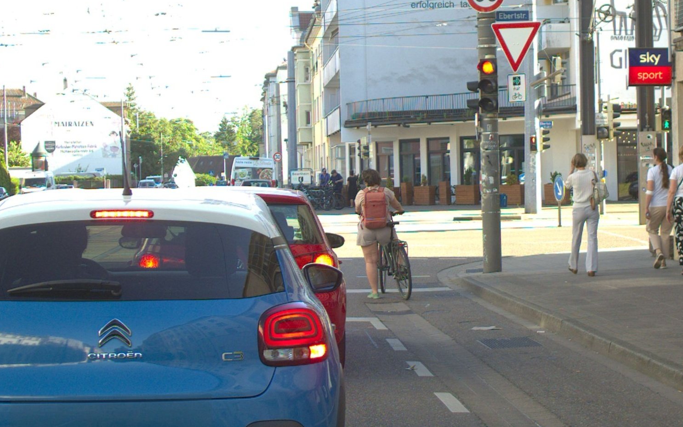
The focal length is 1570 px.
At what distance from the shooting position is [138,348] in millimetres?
5590

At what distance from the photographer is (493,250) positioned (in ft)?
98.4

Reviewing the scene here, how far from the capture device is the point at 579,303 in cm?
1706

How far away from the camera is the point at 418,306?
19.3m

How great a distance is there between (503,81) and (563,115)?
10.4 metres

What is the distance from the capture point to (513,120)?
68775 mm

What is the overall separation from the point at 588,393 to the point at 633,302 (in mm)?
5597

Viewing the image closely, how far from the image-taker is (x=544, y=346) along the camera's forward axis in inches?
556

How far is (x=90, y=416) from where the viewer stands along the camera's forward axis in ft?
18.2

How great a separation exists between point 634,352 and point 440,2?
62222mm

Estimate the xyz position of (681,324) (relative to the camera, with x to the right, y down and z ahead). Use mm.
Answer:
(3097, 1006, 14354)

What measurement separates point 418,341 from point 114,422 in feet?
31.7

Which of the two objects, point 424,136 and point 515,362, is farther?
point 424,136

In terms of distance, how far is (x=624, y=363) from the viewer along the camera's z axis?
1267 centimetres

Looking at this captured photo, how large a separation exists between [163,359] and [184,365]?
0.08 m

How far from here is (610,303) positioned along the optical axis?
54.8ft

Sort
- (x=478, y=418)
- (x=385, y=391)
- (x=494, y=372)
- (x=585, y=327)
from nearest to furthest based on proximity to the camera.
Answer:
1. (x=478, y=418)
2. (x=385, y=391)
3. (x=494, y=372)
4. (x=585, y=327)

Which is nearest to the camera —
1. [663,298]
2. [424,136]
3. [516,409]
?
[516,409]

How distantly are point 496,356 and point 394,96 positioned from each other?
199 ft

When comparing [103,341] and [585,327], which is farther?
[585,327]

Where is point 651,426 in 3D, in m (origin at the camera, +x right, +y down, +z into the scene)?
(1.89, 1.29, 9.59)

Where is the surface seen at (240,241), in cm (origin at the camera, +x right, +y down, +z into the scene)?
(-38, 11, 592)

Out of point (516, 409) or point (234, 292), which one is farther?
point (516, 409)
